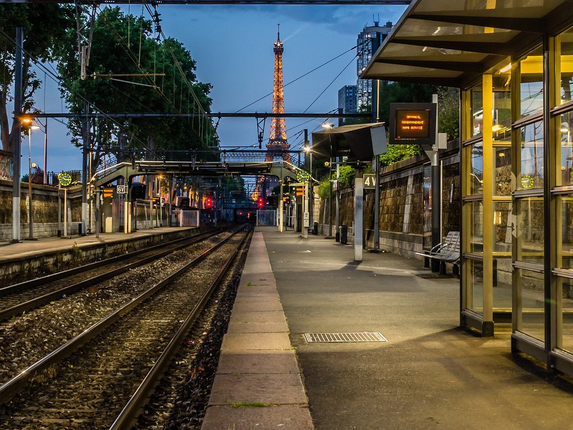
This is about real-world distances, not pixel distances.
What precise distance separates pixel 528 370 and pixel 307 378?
1.89 metres

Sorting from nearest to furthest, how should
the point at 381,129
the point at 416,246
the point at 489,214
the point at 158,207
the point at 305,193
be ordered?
the point at 489,214 → the point at 381,129 → the point at 416,246 → the point at 305,193 → the point at 158,207

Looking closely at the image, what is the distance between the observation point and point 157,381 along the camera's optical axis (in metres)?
7.52

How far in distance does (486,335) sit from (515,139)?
92.3 inches

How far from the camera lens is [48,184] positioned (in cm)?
3973

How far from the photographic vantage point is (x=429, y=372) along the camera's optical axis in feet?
21.3

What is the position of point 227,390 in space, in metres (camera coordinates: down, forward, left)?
(1.36, 5.85, 0.47)

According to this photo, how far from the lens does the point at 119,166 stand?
46.0 meters

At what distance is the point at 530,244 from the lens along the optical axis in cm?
689

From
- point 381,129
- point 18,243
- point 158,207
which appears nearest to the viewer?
point 381,129

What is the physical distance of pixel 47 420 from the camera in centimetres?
603

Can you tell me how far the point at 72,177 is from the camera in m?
52.5

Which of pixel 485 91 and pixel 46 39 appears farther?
pixel 46 39

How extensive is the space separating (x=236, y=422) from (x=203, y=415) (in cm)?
110

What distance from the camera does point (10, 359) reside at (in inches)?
331

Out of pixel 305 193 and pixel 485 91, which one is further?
pixel 305 193

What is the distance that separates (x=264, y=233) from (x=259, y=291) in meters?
48.0

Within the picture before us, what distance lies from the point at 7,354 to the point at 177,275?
10.8 meters

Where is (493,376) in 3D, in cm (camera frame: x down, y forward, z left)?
(132, 639, -168)

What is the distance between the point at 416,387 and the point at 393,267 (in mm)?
13652

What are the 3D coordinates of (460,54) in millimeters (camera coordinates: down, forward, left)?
(-1632, 7735, -1756)

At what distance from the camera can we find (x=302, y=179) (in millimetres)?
51576

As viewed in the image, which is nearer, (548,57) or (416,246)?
(548,57)
